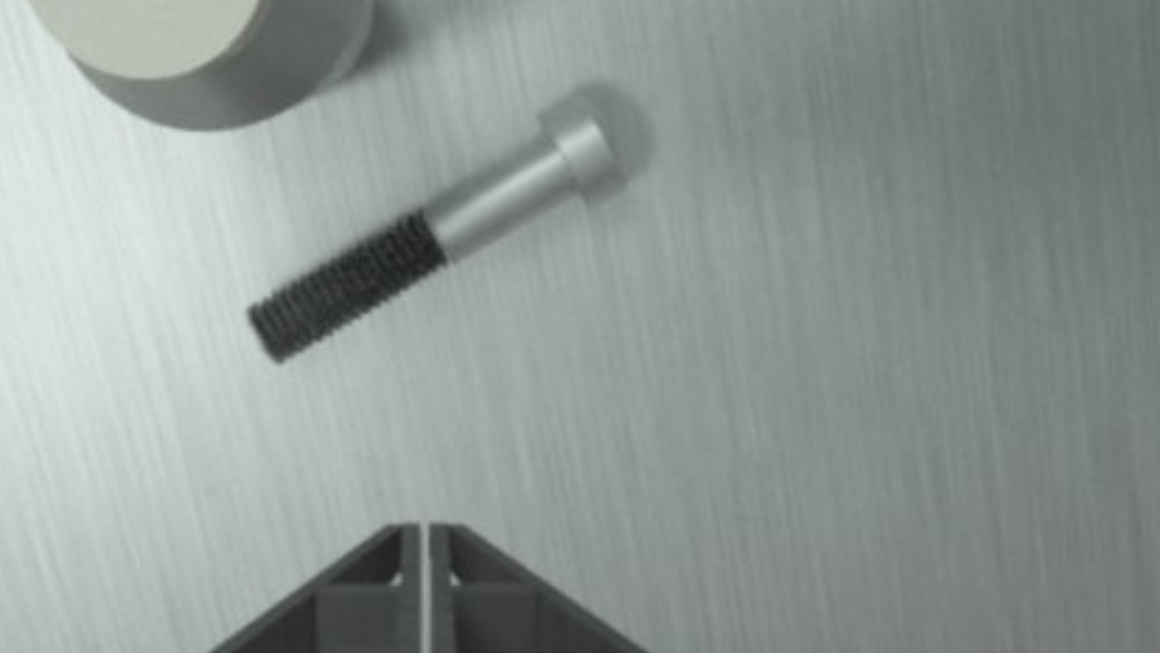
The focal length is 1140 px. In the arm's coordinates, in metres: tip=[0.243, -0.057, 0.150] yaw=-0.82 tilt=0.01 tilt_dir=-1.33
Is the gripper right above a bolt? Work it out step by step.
Bolt: pixel (446, 228)
Spot straight below the gripper: (418, 268)
Gap right in the image ≈ 0.007 m
Gap up in the image ≈ 0.013 m
Image right, in the arm's axes = (cos(yaw), sin(yaw)) = (cos(-0.82), sin(-0.82)) = (0.682, -0.731)
Image up, in the arm's axes = (-sin(yaw), cos(yaw)) = (0.731, 0.682)
Move = gap right · image right + gap up · image up = 0.007 · (0.682, -0.731) + 0.013 · (0.731, 0.682) = (0.014, 0.004) m
New position = tip + move = (0.243, -0.057) + (0.014, 0.004) = (0.257, -0.053) m
Length of the move = √(0.014² + 0.004²) = 0.015 m
Lined up (within 0.02 m)? 0.015 < 0.02, so yes
